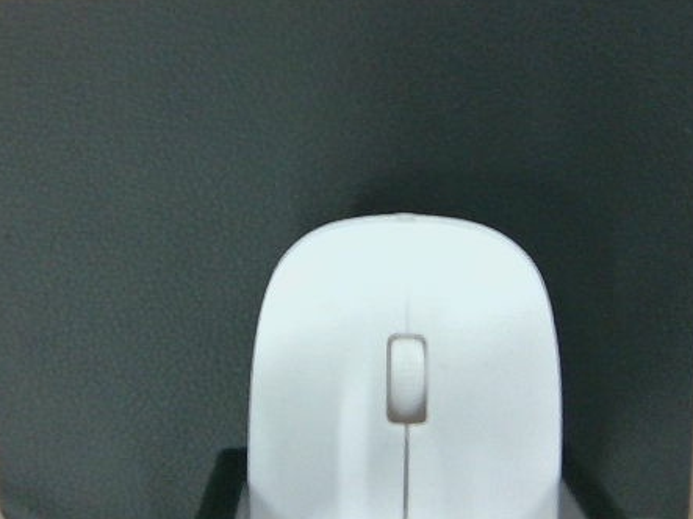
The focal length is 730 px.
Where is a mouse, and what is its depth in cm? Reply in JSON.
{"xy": [405, 407], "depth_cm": 13.8}
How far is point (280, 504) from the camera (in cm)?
14.0
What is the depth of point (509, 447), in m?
0.137
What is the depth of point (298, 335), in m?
0.138
